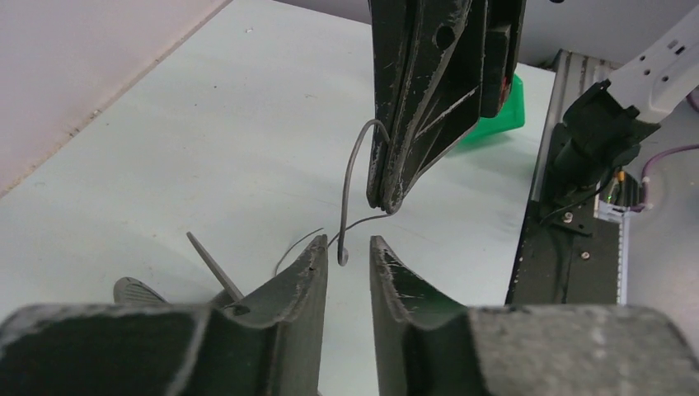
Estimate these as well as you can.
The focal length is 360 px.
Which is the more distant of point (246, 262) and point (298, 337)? point (246, 262)
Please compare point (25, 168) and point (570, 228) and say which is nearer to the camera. point (570, 228)
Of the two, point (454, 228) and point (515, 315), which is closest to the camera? point (515, 315)
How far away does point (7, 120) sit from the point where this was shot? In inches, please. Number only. 20.2
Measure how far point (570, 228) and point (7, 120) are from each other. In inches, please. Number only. 32.0
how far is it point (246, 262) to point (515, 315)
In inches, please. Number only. 18.1
